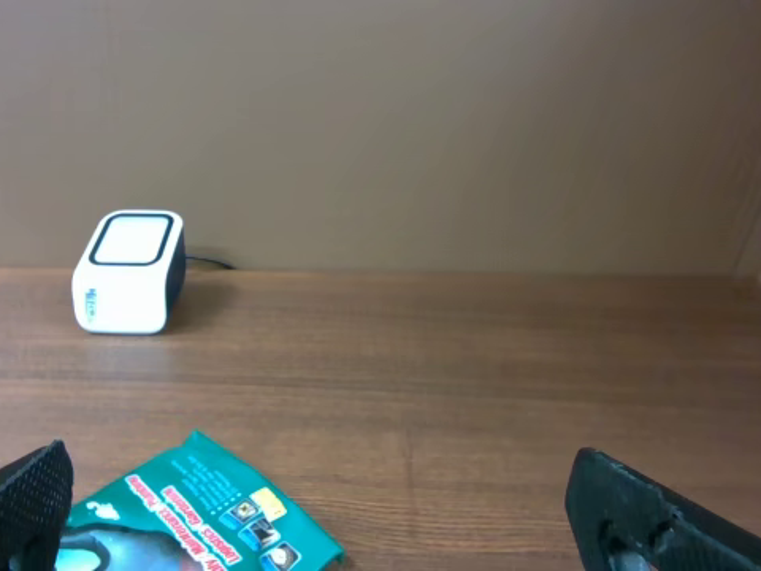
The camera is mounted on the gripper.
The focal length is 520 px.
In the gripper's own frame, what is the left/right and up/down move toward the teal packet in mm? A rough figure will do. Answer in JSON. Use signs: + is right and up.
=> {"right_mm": -71, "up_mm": -162}
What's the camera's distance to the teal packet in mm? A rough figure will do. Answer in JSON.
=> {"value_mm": 282}
